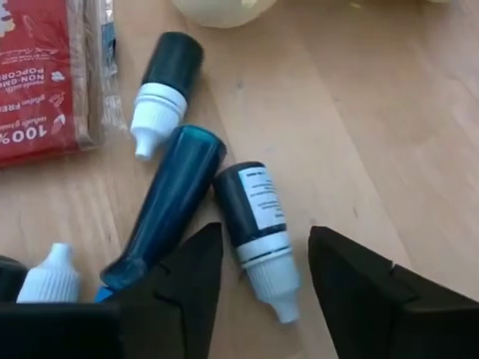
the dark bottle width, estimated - 1.7 centimetres
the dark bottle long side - 5.1 centimetres
